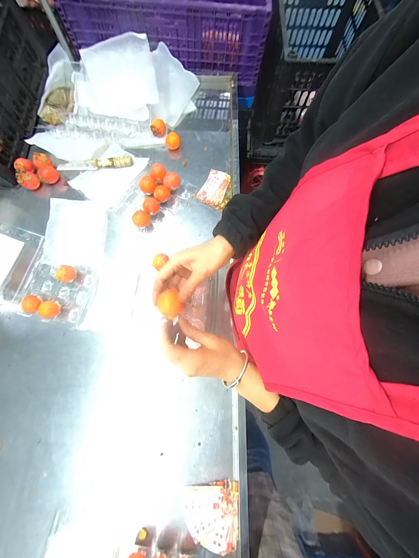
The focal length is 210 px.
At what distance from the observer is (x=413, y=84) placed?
0.145 m

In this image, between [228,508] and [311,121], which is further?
[228,508]

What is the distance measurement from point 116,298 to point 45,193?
381mm

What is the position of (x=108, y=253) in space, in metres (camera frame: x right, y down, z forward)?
(-0.274, -0.070, 0.571)

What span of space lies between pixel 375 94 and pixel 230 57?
0.762m

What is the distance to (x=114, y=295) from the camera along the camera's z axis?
0.534 m

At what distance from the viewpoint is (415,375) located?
127 millimetres

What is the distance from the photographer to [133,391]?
1.601 ft

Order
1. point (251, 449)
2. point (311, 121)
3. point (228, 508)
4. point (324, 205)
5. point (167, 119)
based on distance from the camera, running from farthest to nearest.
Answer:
point (251, 449) > point (167, 119) > point (228, 508) > point (311, 121) > point (324, 205)

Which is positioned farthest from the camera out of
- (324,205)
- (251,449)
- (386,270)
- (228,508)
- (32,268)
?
(251,449)

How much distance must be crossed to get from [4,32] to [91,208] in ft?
1.605

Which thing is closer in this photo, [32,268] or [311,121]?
[311,121]

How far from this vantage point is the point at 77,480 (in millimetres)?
454

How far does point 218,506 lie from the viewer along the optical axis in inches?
17.32

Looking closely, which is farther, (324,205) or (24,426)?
(24,426)

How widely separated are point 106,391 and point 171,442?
191 millimetres

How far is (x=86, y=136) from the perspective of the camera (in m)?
0.562

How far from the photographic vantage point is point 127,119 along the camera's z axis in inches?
24.36

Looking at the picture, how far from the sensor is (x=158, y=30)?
0.606m

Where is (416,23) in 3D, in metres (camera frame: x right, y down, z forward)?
(0.156, -0.193, 0.159)

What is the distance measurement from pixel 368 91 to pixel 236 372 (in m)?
0.338

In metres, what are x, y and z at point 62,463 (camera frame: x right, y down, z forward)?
(-0.323, 0.405, 0.462)

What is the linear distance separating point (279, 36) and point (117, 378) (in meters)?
1.398
